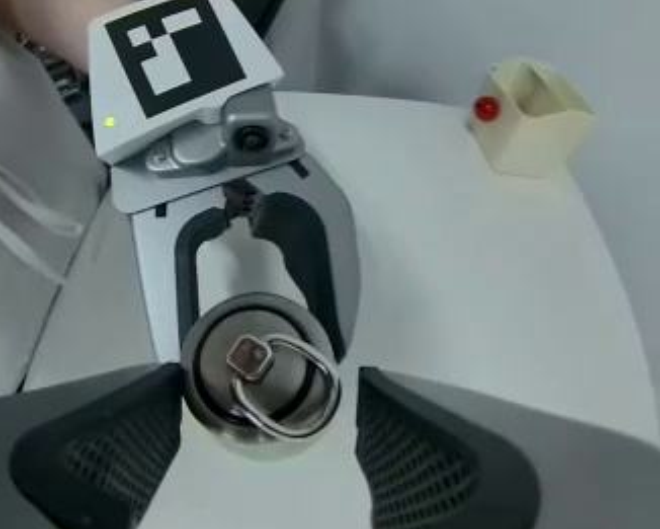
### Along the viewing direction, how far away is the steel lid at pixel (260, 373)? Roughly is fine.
About 96 millimeters from the camera.

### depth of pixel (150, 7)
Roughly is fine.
94 millimeters, roughly.

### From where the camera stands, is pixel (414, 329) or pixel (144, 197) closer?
It's pixel (144, 197).

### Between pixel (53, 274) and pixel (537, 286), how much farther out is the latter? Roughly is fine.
76 millimeters more distance.

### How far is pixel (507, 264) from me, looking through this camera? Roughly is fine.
Approximately 308 millimeters.

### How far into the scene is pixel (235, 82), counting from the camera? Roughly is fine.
It's roughly 112 millimeters from the lens.

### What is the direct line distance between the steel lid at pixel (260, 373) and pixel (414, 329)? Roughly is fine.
Estimated: 197 millimeters.

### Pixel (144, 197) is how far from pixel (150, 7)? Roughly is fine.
Around 92 millimeters, point to point.

